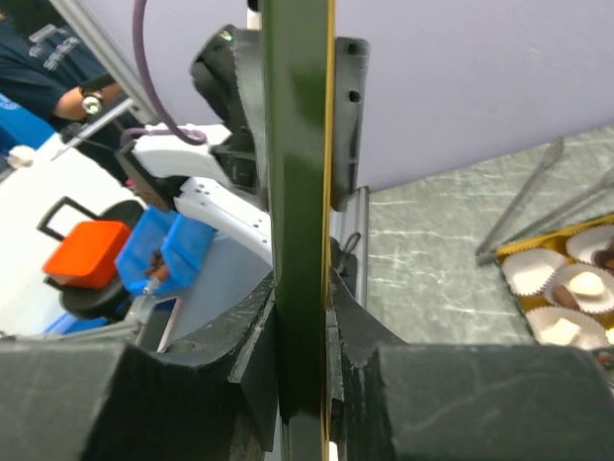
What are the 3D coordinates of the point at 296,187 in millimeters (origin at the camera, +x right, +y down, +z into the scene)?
(-3, -10, 91)

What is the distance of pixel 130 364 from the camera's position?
3.6cm

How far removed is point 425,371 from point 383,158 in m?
0.77

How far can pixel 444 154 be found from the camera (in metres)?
0.75

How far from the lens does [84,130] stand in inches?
35.38

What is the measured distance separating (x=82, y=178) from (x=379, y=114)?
209.6cm

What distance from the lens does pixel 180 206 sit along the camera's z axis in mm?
591

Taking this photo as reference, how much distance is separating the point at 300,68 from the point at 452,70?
0.65 meters

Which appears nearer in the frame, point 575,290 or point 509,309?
point 575,290

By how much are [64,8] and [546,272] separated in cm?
83.0

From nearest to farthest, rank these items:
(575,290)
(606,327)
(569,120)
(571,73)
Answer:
(606,327) → (575,290) → (571,73) → (569,120)

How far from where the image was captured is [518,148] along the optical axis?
71.7cm

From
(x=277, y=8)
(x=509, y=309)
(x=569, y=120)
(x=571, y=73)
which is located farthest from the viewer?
(x=569, y=120)

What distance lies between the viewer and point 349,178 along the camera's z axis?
0.23m

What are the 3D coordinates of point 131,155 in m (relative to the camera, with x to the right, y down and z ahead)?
(-0.236, -0.101, 0.528)

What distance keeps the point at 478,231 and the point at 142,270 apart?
0.74 meters

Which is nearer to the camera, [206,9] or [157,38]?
[206,9]

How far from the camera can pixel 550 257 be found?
1.682ft

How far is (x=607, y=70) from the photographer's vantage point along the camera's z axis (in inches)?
23.83

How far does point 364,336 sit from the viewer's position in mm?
80

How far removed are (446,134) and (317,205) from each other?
0.70m

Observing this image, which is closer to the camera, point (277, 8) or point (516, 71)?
point (277, 8)

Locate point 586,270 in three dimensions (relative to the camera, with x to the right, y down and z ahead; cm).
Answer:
(35.0, 5.0, 47.3)
